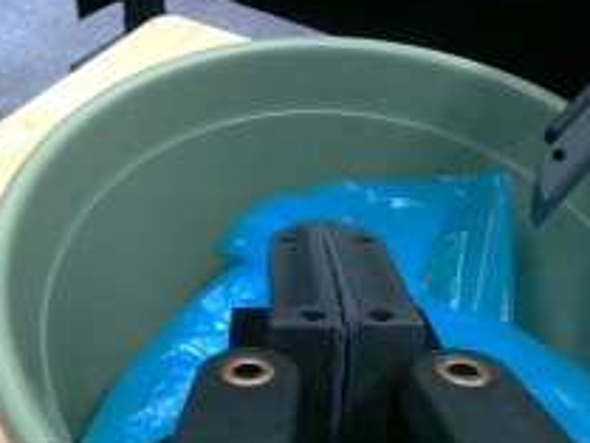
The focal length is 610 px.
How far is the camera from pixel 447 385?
0.071m

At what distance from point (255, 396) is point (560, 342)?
206 millimetres

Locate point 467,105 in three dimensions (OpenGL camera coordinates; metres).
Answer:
(0.069, 0.046, -0.254)

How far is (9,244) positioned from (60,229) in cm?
3.4

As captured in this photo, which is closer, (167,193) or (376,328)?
(376,328)

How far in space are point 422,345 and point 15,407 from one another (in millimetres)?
97

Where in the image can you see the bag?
(453,235)

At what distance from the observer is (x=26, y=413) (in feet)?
0.422

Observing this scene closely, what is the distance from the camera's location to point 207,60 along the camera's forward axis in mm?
238

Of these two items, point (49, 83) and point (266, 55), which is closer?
point (266, 55)

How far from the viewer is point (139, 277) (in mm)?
248

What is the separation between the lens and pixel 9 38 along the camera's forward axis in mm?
1733

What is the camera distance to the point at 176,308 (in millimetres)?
273

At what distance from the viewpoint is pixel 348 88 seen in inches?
10.30

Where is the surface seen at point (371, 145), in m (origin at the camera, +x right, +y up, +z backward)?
(0.033, 0.033, -0.273)

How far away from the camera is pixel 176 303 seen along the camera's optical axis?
0.891 ft

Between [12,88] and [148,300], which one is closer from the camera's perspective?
[148,300]

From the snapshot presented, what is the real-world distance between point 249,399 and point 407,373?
0.020 meters
